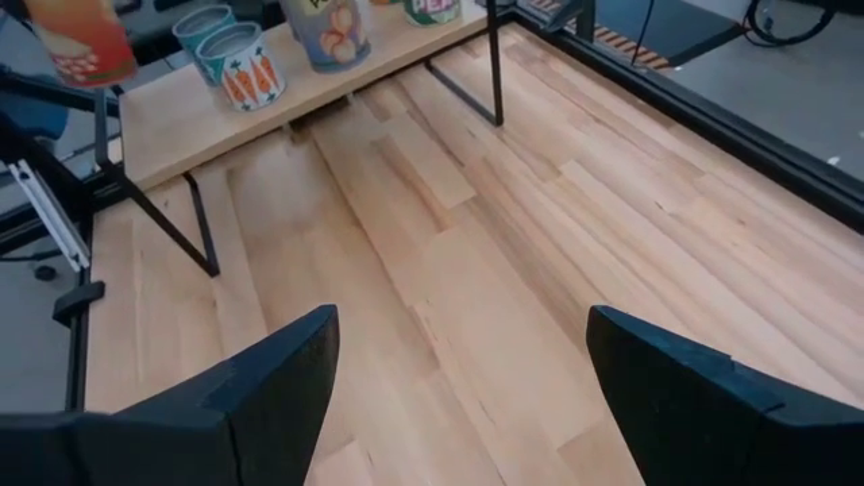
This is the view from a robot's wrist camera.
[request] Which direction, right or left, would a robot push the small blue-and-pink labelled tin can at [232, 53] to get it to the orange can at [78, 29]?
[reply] Left
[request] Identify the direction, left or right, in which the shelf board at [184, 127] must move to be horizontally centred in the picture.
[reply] Right
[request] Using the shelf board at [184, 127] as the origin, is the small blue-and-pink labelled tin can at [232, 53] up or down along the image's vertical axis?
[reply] Up
